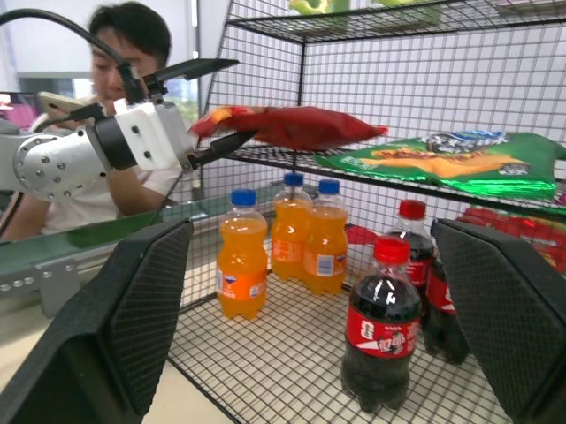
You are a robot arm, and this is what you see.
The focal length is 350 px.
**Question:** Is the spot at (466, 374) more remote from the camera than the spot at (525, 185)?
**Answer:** Yes

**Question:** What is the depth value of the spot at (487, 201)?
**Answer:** About 216 mm

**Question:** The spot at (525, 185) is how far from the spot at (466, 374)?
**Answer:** About 258 mm

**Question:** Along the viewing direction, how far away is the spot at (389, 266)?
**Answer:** About 289 mm

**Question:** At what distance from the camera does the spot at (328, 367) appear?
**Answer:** About 364 mm

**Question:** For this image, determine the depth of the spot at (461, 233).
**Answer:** About 86 mm

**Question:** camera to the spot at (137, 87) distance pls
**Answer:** About 255 mm

